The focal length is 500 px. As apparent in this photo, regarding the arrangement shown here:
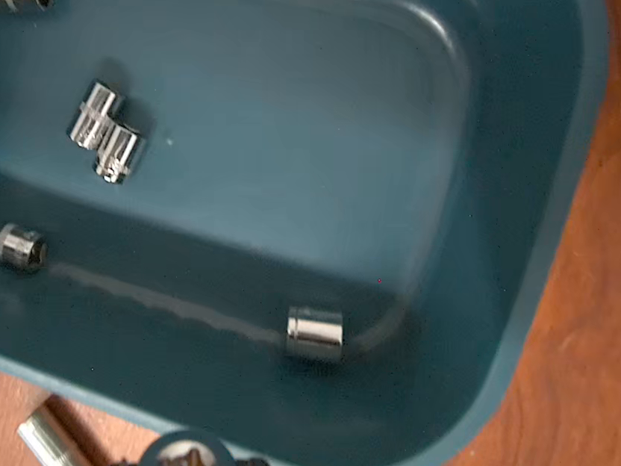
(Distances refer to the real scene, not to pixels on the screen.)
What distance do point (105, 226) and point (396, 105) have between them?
135mm

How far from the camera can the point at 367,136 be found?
211 millimetres

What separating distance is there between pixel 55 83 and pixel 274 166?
10.6 centimetres

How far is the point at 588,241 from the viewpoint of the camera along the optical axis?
21.3 cm

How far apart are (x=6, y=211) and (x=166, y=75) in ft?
0.332

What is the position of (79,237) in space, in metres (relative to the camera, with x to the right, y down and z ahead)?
(-0.109, 0.002, 0.219)

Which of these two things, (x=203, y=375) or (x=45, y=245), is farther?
(x=45, y=245)

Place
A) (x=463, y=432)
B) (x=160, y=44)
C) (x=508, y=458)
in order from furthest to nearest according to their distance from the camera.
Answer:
(x=508, y=458), (x=160, y=44), (x=463, y=432)

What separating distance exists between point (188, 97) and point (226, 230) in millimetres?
56

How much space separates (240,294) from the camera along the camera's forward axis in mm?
225

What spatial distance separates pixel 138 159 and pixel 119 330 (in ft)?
0.229

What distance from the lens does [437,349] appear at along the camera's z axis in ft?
0.658

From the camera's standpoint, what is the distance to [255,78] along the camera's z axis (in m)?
0.207

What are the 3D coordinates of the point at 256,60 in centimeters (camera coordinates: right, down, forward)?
(-2.4, -6.7, 20.5)

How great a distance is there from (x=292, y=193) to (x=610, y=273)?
0.391ft

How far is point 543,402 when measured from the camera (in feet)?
0.734

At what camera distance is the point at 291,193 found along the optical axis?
216 mm

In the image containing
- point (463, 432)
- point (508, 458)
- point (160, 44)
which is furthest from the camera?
point (508, 458)

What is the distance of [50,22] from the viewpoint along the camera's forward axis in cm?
20.1

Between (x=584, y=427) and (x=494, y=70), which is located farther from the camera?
(x=584, y=427)

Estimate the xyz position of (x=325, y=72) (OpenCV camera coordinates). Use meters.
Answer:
(0.004, -0.061, 0.207)

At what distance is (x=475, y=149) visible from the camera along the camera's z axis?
0.663ft
